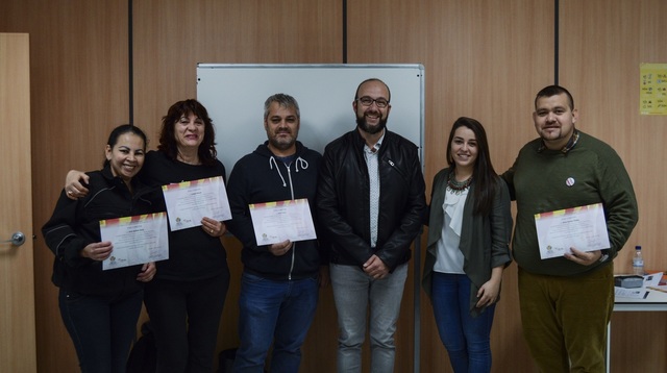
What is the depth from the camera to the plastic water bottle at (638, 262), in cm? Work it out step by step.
Edge pixels: (637, 245), (638, 275)
Actual size parallel to the image plane ≈ 20.2 cm
Size in pixels = √((638 - 637)² + (275 - 245)²) = 30 px
Focal length ≈ 500 px
Depth = focal length · actual size / size in pixels = 500 · 20.2 / 30 = 336.7 cm
